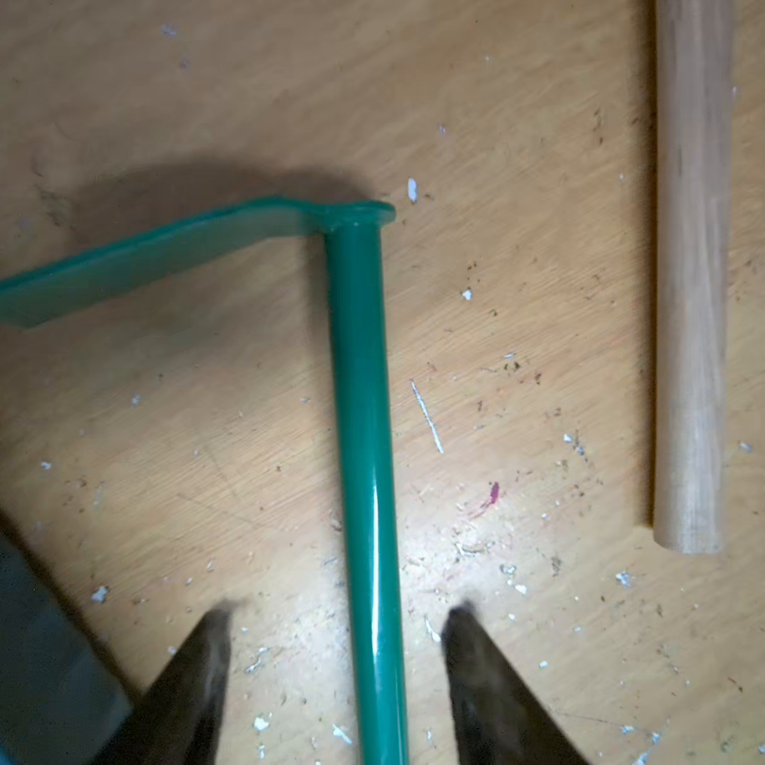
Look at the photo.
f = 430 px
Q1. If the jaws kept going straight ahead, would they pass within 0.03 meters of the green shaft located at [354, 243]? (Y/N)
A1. N

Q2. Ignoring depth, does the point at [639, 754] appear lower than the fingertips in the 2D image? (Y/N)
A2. Y.

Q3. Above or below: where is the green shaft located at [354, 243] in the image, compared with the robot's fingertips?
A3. The green shaft located at [354, 243] appears above the robot's fingertips in the image.

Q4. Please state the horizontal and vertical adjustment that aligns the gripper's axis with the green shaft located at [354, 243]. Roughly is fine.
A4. Right: 1 centimeter, up: 6 centimeters.

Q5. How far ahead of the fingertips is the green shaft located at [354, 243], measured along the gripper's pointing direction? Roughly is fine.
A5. About 9 centimeters.

